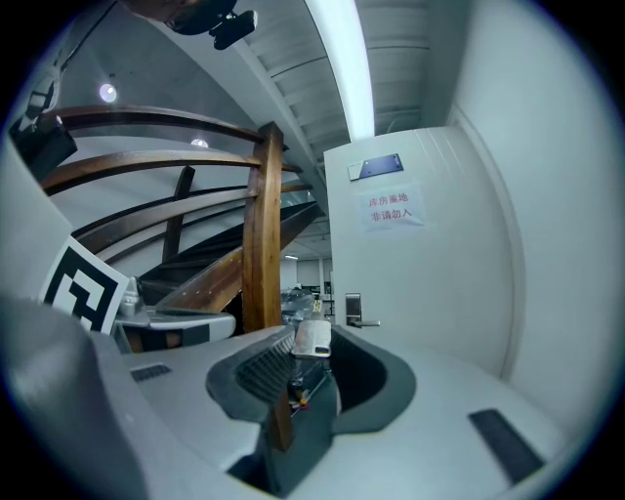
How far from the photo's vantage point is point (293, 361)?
0.10 metres

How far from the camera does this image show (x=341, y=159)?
30.25 inches

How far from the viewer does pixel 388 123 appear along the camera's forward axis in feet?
3.31

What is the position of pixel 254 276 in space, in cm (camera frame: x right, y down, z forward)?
(-29.0, 12.7, 68.3)

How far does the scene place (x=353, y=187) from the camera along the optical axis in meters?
0.72

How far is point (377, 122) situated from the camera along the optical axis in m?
1.02

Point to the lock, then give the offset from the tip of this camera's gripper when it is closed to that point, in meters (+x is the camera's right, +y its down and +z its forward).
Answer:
[354,311], offset (0.190, 0.223, 0.528)

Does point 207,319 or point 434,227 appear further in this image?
point 434,227

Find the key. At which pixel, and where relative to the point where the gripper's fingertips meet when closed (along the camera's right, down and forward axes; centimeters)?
(312, 337), offset (0.6, 1.1, -0.6)

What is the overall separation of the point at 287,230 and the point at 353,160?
2.465 ft

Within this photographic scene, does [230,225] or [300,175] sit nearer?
[300,175]

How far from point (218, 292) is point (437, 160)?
4.003ft

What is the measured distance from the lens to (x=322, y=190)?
1846 mm

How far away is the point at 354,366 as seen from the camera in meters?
0.07

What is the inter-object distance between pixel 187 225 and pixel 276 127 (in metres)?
1.48

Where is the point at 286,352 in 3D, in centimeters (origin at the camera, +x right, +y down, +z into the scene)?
(-1.9, 7.0, 8.9)

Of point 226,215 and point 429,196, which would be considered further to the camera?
point 226,215

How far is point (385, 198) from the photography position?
641 millimetres

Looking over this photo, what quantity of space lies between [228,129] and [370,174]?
0.76 m
